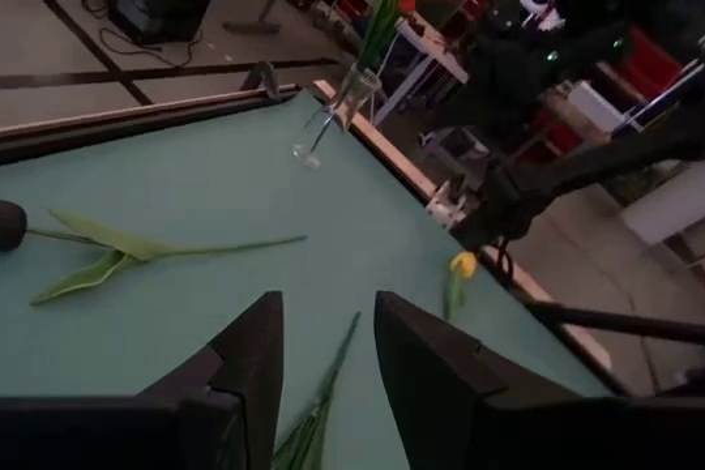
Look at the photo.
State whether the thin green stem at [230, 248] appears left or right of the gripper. Left.
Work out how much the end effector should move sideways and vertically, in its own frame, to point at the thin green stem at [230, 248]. Left: 2.9 inches and down: 3.8 inches.
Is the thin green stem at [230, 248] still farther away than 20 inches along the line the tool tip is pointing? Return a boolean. False
